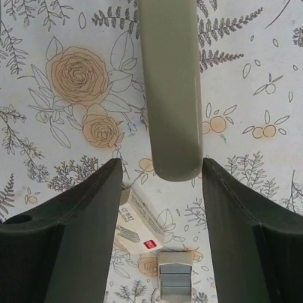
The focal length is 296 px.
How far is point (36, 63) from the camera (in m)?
0.189
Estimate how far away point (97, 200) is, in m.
0.094
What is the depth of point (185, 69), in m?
0.143
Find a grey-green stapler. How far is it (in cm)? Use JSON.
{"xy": [168, 56], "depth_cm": 14.1}
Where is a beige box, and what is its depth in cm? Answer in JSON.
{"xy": [142, 224], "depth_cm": 22.5}
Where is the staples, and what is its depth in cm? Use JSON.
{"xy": [174, 276], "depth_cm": 26.2}
